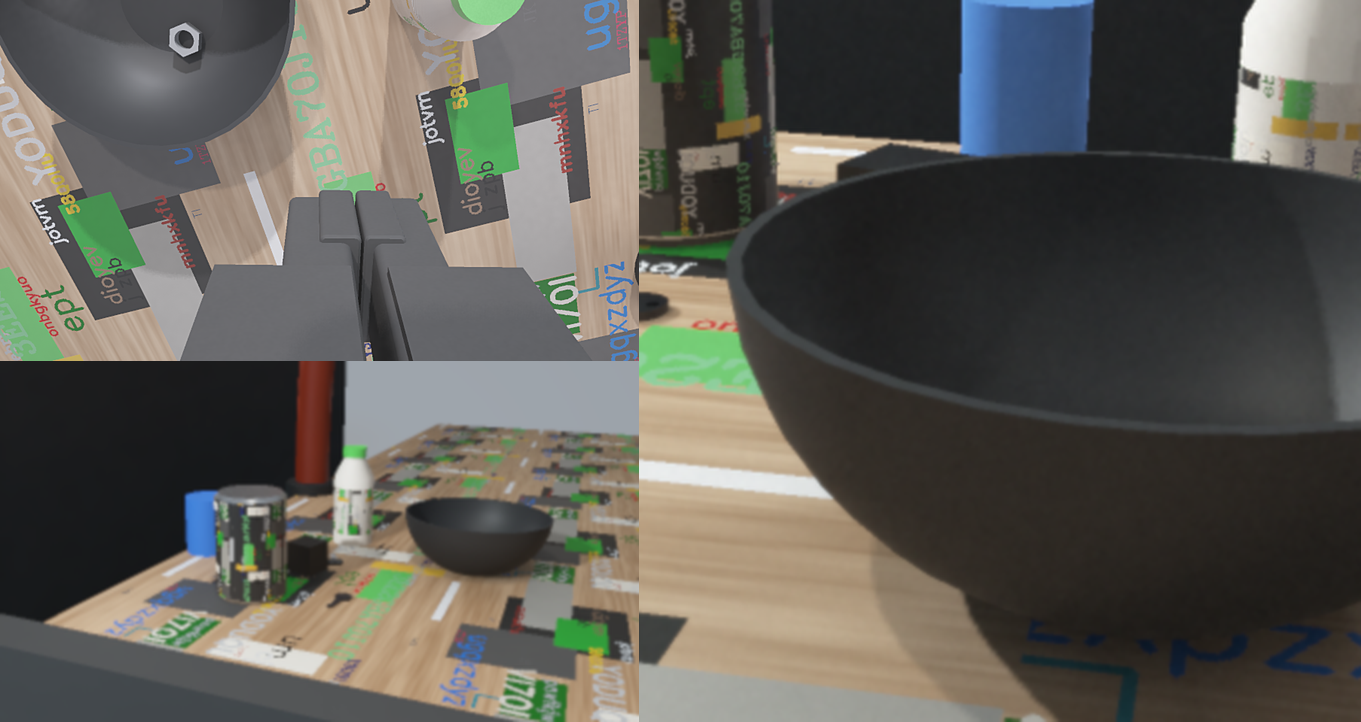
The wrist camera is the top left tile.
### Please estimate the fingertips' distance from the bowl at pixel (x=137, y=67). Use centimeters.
27.0 cm

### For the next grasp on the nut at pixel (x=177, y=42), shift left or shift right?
left

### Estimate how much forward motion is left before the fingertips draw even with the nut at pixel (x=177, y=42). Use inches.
9.2 in

